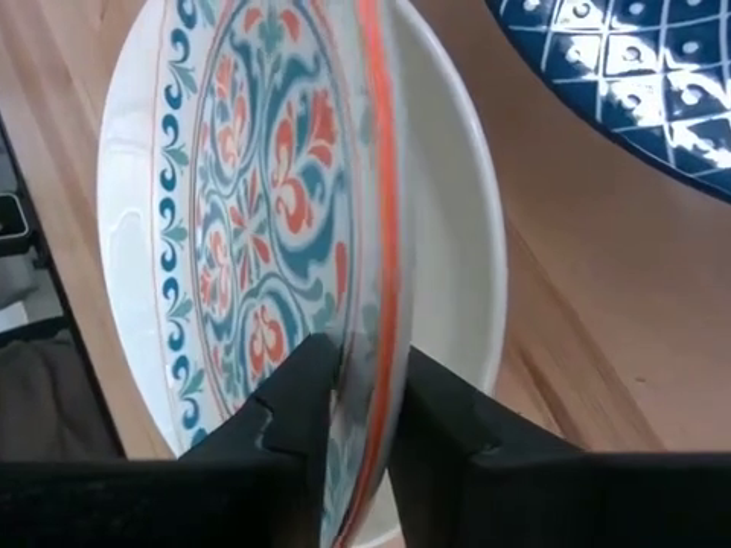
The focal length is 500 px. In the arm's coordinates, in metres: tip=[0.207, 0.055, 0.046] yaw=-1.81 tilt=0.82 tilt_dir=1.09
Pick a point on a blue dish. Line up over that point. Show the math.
Blue dish: pixel (679, 73)
Spot straight below the gripper: (454, 322)
Offset right in the image: about 0.043 m
Offset up in the image: about 0.059 m
Image right, in the arm's axes = (cos(yaw), sin(yaw)) = (cos(-1.81), sin(-1.81)) = (-0.237, -0.972)
Image up, in the arm's axes = (-sin(yaw), cos(yaw)) = (0.972, -0.237)
Move = offset right * image right + offset up * image up = 0.043 * (-0.237, -0.972) + 0.059 * (0.972, -0.237) = (0.047, -0.056) m
Goal = tip + move = (0.207, 0.055) + (0.047, -0.056) = (0.254, -0.001) m
Length of the move = sqrt(0.047^2 + (-0.056)^2) = 0.073 m
Lined up before the move (within 0.02 m)? 0.073 >= 0.02, so no
